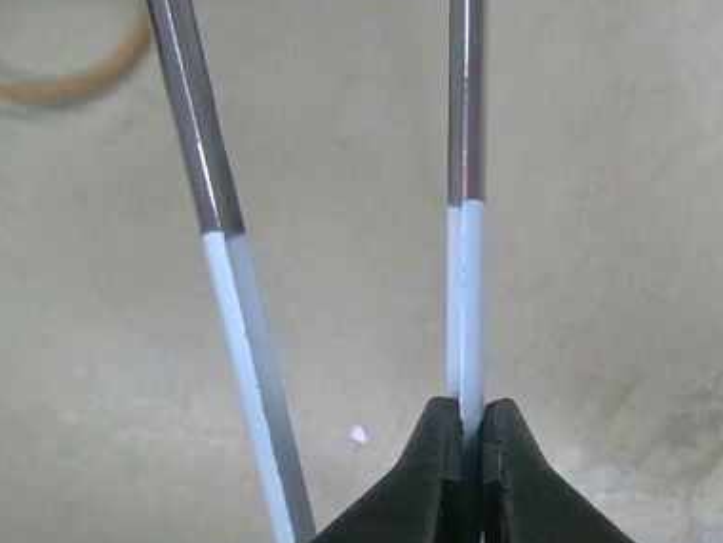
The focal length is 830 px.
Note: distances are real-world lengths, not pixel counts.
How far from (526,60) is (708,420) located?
5.04 inches

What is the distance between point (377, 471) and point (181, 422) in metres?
0.07

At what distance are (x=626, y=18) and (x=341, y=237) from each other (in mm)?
110

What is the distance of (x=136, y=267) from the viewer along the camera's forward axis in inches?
10.74

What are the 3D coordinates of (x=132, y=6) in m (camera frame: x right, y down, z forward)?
(-0.068, -0.079, 0.266)

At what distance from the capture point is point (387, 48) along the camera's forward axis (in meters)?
0.26

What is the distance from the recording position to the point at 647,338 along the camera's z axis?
0.25 metres

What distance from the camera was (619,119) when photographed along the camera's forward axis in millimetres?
248

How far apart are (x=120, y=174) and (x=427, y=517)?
0.21 meters

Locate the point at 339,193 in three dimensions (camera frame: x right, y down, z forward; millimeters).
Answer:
(-6, -24, 262)

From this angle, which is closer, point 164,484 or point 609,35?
point 609,35

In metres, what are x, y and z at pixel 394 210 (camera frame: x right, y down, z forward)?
(0.011, -0.019, 0.260)

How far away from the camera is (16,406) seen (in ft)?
0.93

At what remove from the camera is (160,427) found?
0.906 ft

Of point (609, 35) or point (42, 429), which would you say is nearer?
point (609, 35)

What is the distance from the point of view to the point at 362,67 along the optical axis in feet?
0.85

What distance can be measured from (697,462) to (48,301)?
21.5 cm

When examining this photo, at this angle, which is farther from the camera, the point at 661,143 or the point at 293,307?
the point at 293,307

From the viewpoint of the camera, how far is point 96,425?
27.9cm

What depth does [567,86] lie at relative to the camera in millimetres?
250
